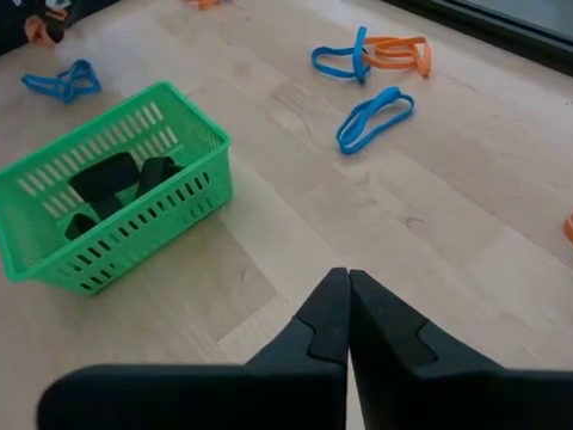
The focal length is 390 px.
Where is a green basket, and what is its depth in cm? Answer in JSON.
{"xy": [154, 126], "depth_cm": 32.0}
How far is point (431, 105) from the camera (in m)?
0.325
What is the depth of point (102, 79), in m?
0.441
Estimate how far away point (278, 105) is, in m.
0.358
